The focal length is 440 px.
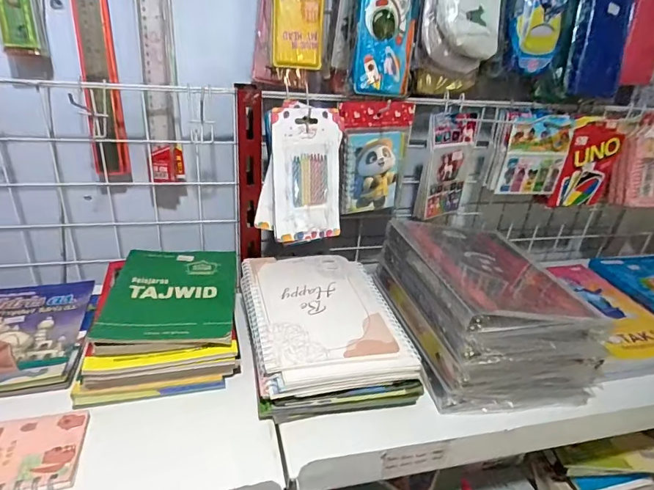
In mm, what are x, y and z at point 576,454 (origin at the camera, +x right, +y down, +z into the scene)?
(354, 297, 620)

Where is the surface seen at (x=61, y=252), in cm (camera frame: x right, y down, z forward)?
(-40.6, 1.2, 66.9)

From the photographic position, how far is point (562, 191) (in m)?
0.693

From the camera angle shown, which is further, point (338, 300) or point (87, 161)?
point (87, 161)

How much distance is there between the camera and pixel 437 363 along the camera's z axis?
18.90 inches

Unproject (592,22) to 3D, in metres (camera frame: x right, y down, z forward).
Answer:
(0.357, -0.299, 0.586)

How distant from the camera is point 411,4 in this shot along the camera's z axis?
0.526m

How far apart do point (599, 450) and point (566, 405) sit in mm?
222

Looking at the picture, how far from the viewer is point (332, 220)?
557 mm

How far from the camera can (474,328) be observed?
0.433m

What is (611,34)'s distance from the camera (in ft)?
1.942

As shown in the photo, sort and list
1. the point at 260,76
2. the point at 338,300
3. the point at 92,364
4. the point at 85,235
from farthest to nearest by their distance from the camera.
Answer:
the point at 85,235 → the point at 260,76 → the point at 338,300 → the point at 92,364

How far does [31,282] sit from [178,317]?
0.367 metres

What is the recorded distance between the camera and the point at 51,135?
0.588 m

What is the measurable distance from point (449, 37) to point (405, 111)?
99 millimetres

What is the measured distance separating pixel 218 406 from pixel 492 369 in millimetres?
288

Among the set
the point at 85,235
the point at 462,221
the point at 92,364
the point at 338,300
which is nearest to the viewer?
the point at 92,364

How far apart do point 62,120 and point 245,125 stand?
25.9 cm

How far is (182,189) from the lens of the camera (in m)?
0.668

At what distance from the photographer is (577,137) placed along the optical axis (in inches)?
24.75

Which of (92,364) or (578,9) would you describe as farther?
(578,9)

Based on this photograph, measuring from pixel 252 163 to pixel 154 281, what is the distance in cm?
19.1

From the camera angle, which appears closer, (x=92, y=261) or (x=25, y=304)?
(x=25, y=304)
